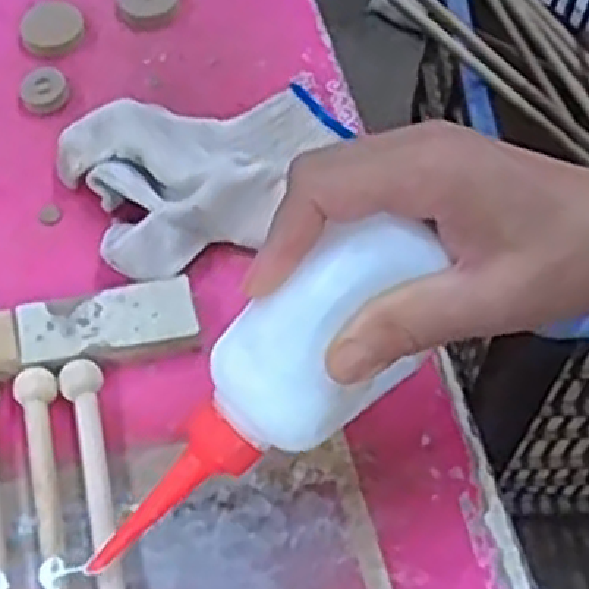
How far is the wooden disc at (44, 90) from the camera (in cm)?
55.5
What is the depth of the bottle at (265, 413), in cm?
38.4
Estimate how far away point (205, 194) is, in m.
0.488
